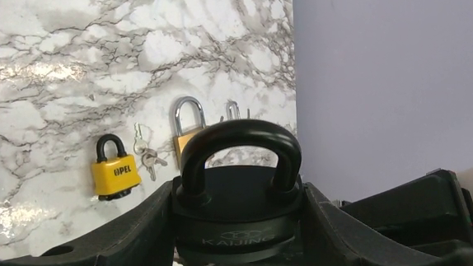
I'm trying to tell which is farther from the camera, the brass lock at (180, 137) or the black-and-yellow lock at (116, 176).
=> the brass lock
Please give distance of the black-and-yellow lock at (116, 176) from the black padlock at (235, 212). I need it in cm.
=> 27.0 cm
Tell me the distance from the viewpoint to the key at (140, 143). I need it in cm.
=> 40.4 cm
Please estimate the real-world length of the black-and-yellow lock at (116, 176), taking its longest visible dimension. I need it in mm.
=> 69 mm
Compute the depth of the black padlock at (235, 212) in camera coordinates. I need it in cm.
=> 11.7 cm
